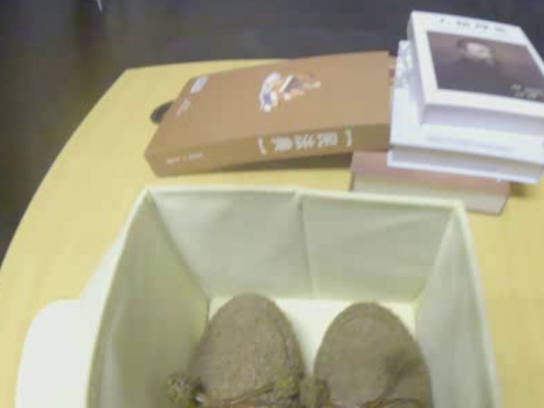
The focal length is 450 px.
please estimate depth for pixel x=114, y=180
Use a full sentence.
Pixel x=114, y=180 is at a depth of 56.3 centimeters.
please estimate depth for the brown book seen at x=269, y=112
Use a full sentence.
The brown book seen at x=269, y=112 is at a depth of 50.2 centimeters.
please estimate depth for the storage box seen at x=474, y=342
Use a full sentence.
The storage box seen at x=474, y=342 is at a depth of 19.2 centimeters.
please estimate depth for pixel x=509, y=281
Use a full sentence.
Pixel x=509, y=281 is at a depth of 37.7 centimeters.
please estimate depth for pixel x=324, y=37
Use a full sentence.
Pixel x=324, y=37 is at a depth of 80.8 centimeters.
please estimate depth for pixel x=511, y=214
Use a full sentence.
Pixel x=511, y=214 is at a depth of 44.0 centimeters.
